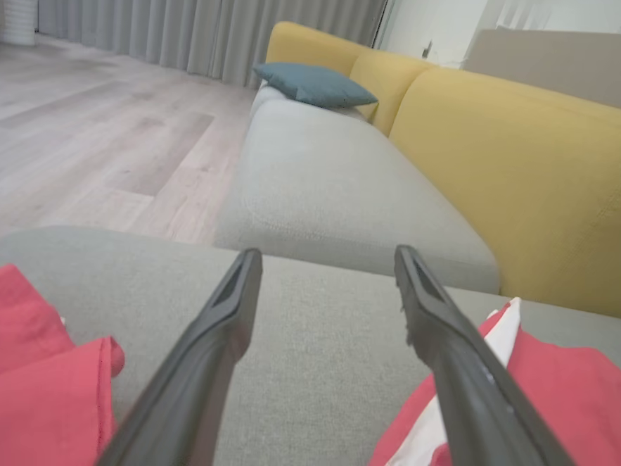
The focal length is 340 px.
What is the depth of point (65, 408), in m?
0.152
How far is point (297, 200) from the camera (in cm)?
63.0
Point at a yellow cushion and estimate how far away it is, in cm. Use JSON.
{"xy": [587, 189], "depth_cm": 60.6}
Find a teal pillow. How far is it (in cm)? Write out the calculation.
Position in the image: (318, 86)
Opposite edges: (253, 68), (376, 101)
Size in pixels = √((376 - 253)² + (101 - 68)²) = 127 px
Physical size ≈ 64.6 cm
Distance = focal length · physical size / size in pixels = 340 · 64.6 / 127 = 172.9 cm
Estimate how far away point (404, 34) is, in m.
2.604
